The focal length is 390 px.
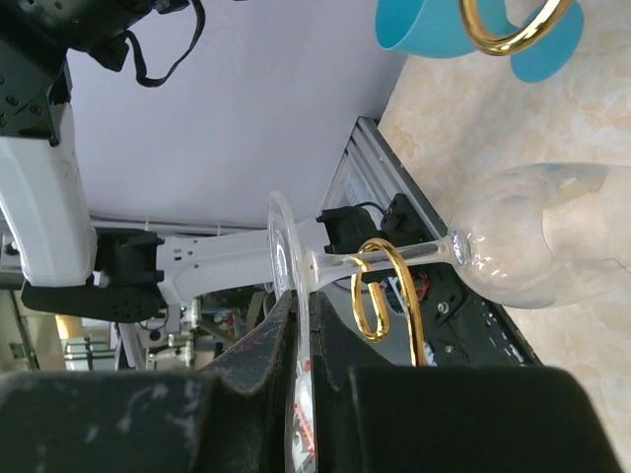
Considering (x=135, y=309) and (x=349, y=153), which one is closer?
(x=135, y=309)

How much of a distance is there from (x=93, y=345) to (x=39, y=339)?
1.553 feet

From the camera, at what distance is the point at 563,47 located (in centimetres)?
35.0

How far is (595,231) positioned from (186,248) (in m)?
0.38

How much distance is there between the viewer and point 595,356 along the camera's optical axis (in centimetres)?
31.7

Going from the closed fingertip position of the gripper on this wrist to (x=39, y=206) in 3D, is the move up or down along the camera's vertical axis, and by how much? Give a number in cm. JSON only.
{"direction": "up", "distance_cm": 4.7}

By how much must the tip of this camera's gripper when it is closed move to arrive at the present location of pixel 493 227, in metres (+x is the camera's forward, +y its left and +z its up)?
(0.036, -0.089, 0.026)

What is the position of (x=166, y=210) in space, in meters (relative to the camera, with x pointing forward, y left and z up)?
(0.755, 0.292, 0.058)

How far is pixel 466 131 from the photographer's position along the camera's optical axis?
18.28 inches

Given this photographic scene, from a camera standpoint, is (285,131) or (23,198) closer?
(23,198)

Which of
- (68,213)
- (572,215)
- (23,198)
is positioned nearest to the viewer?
(572,215)

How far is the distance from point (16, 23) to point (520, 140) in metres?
0.42

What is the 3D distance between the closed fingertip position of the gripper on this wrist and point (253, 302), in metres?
3.52

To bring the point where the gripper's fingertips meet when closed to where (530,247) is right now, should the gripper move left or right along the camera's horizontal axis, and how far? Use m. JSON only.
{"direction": "right", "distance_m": 0.104}

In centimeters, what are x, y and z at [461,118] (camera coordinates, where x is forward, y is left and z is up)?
(47.2, -18.0, 14.9)

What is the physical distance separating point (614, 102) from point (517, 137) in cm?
9.3

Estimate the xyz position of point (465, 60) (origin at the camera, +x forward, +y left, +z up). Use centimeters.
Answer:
(46.8, -18.4, 21.9)

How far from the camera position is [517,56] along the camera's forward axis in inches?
15.56

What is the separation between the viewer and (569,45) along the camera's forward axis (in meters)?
0.35

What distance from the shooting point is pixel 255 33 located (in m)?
0.57

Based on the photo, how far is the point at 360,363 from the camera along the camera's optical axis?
7.9 cm

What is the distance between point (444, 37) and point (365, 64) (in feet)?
1.19

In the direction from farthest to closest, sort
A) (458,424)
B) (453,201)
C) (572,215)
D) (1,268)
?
(1,268) > (453,201) > (572,215) > (458,424)

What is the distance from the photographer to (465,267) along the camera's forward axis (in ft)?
0.64

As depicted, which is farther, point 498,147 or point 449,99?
point 449,99

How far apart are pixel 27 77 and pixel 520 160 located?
1.355 feet

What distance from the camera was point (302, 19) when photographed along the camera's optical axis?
0.57 m
